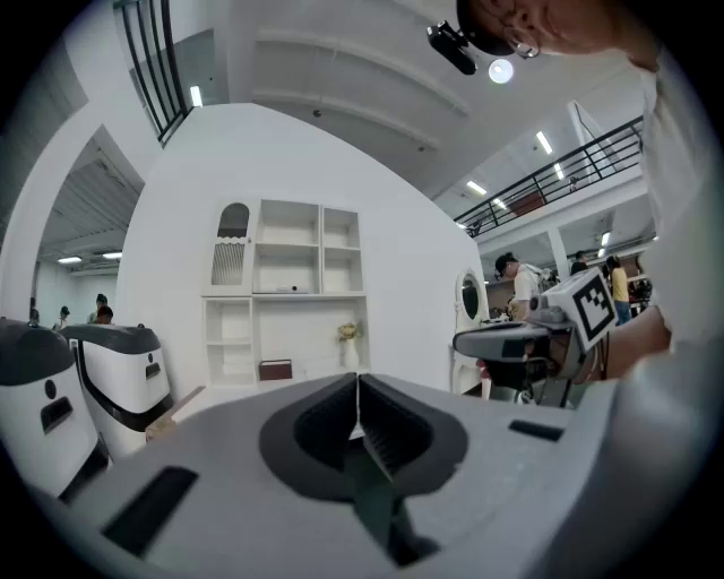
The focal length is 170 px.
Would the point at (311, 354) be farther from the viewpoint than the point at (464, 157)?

no

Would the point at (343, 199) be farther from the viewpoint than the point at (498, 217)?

no

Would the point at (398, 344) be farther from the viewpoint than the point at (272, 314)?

yes

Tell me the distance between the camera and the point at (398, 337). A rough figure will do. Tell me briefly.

Close to 1.4 m.

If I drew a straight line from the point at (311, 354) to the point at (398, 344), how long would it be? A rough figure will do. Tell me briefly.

About 0.7 m, straight-line.

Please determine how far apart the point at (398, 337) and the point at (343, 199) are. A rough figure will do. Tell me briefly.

1.3 m or so.

